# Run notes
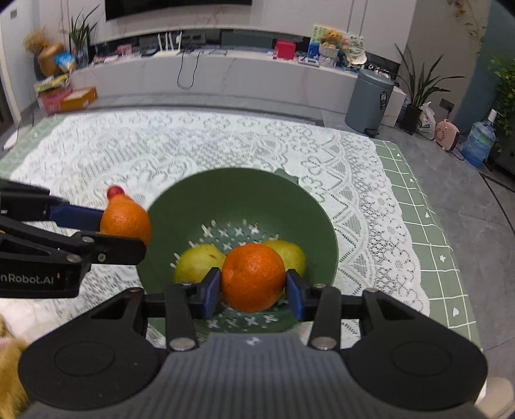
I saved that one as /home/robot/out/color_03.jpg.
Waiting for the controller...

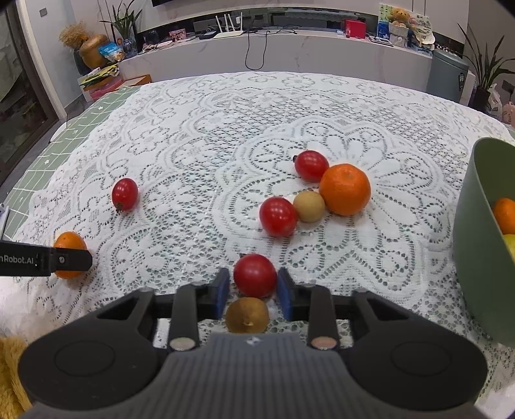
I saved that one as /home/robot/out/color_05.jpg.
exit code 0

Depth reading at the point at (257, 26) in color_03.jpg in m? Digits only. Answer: 1.37
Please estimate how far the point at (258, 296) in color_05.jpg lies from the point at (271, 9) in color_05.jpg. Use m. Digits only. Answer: 1.91
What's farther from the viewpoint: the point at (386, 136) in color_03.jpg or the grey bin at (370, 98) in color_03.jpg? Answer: point at (386, 136) in color_03.jpg
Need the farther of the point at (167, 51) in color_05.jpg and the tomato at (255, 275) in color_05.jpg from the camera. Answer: point at (167, 51) in color_05.jpg
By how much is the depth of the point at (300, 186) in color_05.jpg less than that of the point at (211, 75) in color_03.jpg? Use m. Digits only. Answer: 1.26
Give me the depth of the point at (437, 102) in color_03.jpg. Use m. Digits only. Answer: 1.52
